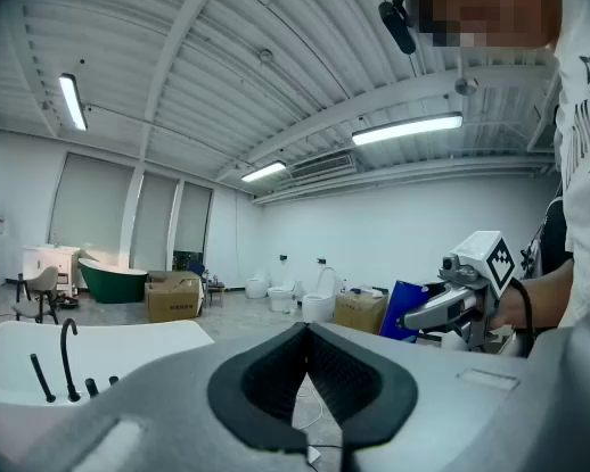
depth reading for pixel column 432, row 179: 2.31 m
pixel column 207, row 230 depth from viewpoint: 4.19 m
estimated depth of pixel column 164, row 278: 2.66 m
